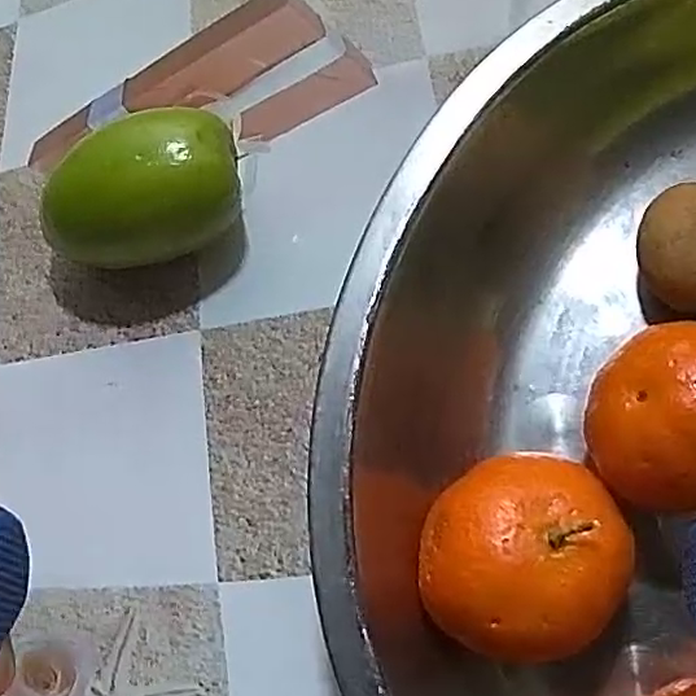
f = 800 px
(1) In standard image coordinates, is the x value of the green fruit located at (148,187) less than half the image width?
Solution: Yes
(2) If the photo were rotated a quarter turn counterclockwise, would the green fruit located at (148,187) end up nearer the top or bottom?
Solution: Bottom
